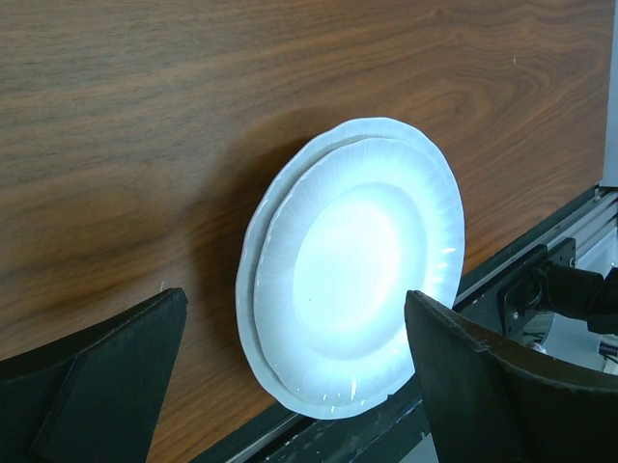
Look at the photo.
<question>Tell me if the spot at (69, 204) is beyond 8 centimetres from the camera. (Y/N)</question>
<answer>Y.</answer>
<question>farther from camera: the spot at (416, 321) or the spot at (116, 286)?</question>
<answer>The spot at (116, 286).</answer>
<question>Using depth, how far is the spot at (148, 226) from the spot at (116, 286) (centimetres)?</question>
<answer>~3.7 centimetres.</answer>
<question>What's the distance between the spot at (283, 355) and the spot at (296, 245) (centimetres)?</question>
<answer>~6.5 centimetres.</answer>
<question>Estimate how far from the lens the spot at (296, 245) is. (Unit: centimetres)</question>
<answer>~21.5 centimetres.</answer>
